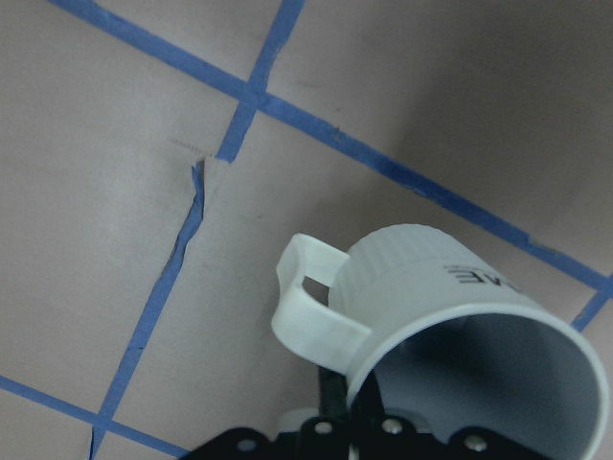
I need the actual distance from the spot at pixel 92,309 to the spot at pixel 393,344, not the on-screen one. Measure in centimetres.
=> Straight line: 21.1 cm.
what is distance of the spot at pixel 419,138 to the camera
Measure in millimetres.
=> The camera is 240 mm from the spot at pixel 419,138.
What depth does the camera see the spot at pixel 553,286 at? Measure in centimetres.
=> Looks like 27.0 cm.
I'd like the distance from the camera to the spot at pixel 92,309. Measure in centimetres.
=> It's about 27.2 cm away.
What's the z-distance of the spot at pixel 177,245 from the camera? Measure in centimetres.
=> 25.9 cm or so.
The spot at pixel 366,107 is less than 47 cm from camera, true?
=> yes
